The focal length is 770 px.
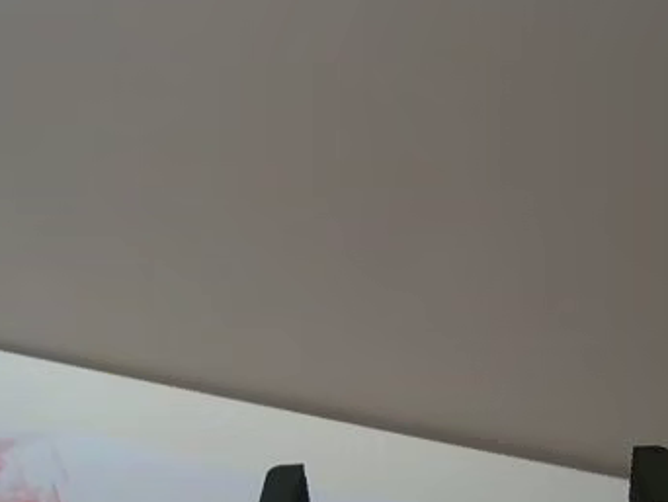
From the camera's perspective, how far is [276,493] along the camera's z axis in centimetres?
16.8

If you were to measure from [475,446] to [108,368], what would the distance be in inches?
11.45

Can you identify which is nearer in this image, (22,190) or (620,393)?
(620,393)

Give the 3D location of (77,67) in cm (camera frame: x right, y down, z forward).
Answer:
(-16.9, -12.3, 55.2)

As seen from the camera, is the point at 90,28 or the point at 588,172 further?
the point at 90,28

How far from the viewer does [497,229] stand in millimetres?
456

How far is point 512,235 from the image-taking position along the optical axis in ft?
1.483

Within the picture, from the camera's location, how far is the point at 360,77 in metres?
0.468

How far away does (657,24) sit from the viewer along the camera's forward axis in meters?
0.392

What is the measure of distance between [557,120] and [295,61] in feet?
0.540

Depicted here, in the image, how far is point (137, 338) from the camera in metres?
0.595

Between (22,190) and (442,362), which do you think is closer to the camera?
(442,362)

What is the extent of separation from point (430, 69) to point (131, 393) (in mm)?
303

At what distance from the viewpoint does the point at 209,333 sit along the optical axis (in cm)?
56.6

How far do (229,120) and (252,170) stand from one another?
3.5cm

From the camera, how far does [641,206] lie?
0.416 m

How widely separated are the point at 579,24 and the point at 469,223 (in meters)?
0.130

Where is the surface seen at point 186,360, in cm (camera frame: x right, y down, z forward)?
(-10.5, 8.0, 58.1)

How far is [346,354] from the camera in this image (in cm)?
52.2

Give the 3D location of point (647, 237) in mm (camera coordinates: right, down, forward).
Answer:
(179, -8, 419)

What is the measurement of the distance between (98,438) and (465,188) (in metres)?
0.286
